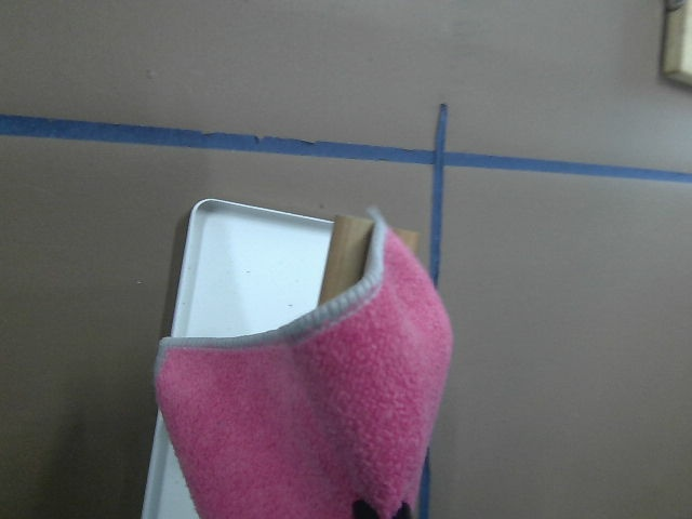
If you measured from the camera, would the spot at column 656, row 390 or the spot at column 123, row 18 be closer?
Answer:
The spot at column 123, row 18
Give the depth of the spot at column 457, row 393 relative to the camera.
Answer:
About 39.5 centimeters
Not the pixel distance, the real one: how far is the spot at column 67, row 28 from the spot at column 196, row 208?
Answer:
About 10.8 centimeters
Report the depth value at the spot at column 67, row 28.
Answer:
About 25.1 centimeters
